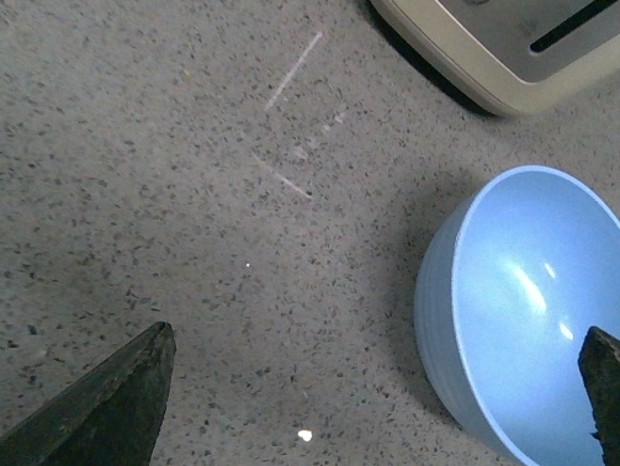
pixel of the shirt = Shirt not visible
the surface at 250,328 to the surface at 328,439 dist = 0.056 m
the surface at 259,457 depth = 0.184 m
measured distance the surface at 280,6 to the blue bowl at 550,321 = 0.220 m
